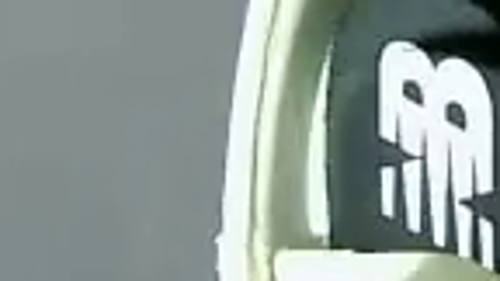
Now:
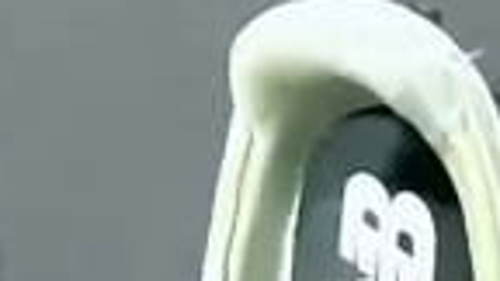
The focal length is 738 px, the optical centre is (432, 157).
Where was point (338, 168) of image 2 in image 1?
[372, 37]
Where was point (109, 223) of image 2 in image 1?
[100, 144]
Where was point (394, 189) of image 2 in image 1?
[438, 55]
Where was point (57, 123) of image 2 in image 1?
[35, 42]
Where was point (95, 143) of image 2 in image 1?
[80, 59]
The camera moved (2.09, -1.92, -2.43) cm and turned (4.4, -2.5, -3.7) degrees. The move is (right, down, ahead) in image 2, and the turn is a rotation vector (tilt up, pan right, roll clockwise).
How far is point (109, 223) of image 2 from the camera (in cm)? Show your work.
Match in image 1: (100, 144)
Lens distortion: too large to triangulate
Depth ~ 26.9 cm
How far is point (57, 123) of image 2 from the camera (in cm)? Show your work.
Match in image 1: (35, 42)
Lens distortion: too large to triangulate
Depth ~ 28.1 cm
